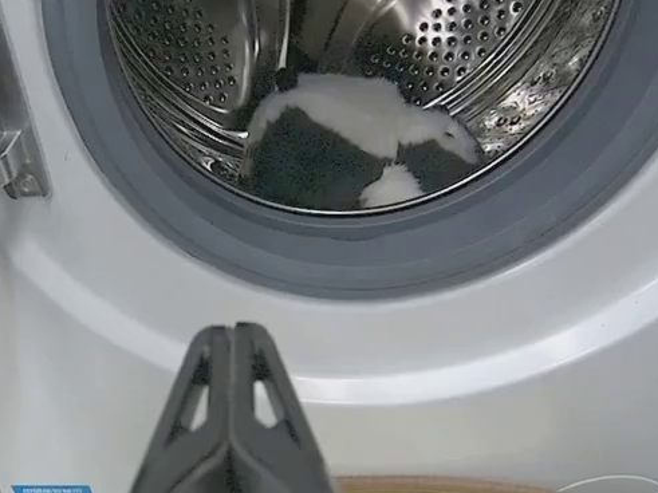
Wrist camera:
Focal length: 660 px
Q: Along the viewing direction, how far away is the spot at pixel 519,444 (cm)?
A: 50.3 centimetres
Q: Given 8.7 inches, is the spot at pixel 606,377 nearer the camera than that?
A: no
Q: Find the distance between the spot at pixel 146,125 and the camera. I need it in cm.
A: 41.5 centimetres
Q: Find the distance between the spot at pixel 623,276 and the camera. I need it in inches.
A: 17.8 inches
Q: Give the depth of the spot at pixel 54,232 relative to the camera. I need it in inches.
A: 16.4 inches
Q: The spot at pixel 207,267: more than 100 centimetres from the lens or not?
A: no
